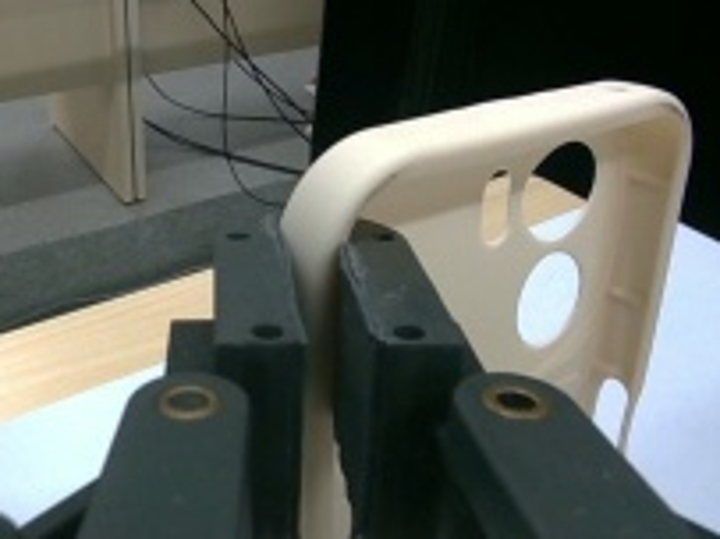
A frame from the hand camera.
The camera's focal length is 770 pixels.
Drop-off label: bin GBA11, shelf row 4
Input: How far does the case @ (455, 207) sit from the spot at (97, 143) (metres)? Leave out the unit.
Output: 1.9
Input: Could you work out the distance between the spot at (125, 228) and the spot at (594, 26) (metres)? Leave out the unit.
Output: 1.1
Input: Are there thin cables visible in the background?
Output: Yes, several thin dark cables hang in the background.
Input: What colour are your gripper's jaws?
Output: Your gripper's jaws are dark grey, close to black.
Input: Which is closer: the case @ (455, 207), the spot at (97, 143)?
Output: case @ (455, 207)
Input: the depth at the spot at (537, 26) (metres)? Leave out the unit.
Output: 1.4
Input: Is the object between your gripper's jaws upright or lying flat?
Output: Upright, tilted slightly
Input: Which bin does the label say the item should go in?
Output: The label says it should go in bin GBA11.
